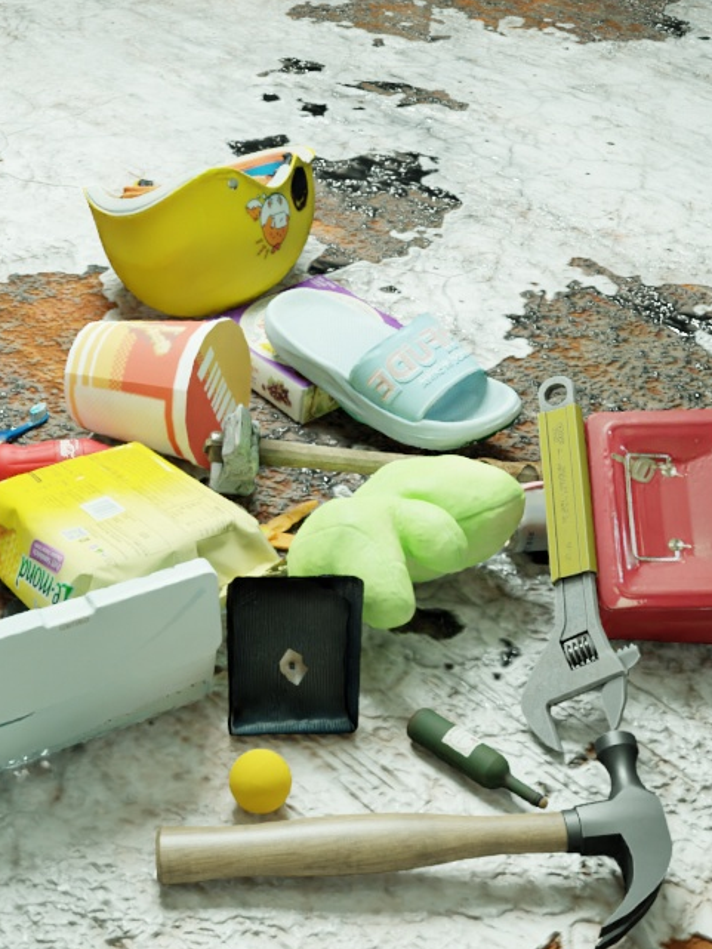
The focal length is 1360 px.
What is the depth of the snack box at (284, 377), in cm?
125.8
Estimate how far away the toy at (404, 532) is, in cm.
98.9
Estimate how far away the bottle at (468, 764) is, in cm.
88.7
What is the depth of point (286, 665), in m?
0.891
